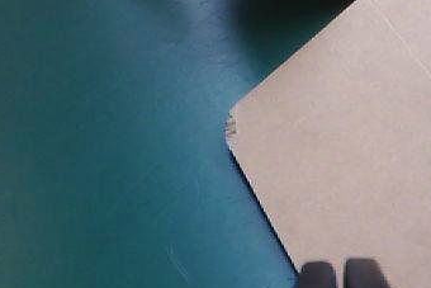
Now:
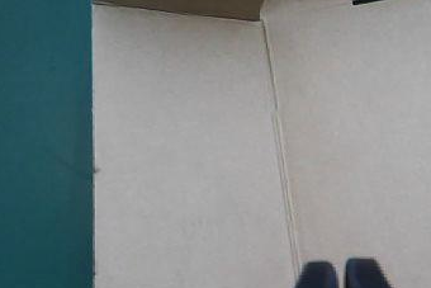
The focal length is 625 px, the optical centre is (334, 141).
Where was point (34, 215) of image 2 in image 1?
out of view
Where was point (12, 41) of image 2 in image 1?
out of view
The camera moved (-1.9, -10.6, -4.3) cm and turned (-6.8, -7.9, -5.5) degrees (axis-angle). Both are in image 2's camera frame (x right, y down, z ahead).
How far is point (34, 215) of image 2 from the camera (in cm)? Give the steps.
Same point in image 1: out of view, so can't triangulate
Depth ≈ 34.1 cm
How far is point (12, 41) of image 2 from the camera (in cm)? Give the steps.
Same point in image 1: out of view, so can't triangulate
Depth ≈ 36.8 cm
